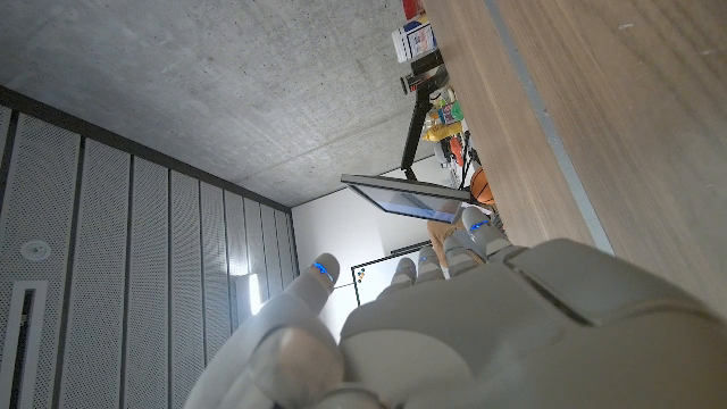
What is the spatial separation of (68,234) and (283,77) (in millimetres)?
1115

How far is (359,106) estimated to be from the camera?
60.94 inches

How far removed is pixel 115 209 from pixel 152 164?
34.3 centimetres

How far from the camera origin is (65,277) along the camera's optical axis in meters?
1.020

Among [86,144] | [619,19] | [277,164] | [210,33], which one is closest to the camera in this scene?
[619,19]

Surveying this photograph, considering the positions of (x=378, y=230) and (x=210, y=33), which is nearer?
(x=210, y=33)

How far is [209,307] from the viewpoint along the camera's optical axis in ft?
5.160

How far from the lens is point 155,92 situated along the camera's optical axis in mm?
1169

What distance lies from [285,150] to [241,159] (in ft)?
1.030

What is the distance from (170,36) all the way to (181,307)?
1.222m

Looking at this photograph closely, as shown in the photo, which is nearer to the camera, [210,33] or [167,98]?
[210,33]

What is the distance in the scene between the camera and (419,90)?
2.831ft

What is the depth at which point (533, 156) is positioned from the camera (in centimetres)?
26.7

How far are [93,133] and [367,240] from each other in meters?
1.878

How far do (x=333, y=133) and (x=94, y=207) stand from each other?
128.2 cm

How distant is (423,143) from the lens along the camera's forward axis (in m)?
2.162

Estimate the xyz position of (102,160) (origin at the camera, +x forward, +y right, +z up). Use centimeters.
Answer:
(125.1, -130.1, 25.7)

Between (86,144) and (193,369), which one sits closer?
(86,144)

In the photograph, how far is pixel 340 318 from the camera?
2.312 m

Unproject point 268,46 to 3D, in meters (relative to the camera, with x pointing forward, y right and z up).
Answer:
(1.086, -0.414, 0.678)

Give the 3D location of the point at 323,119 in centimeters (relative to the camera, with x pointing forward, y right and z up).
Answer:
(158.9, -26.2, 56.4)

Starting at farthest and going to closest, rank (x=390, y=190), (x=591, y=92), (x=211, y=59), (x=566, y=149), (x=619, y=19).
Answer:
(x=211, y=59)
(x=390, y=190)
(x=566, y=149)
(x=591, y=92)
(x=619, y=19)

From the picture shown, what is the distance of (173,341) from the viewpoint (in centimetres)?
133.1
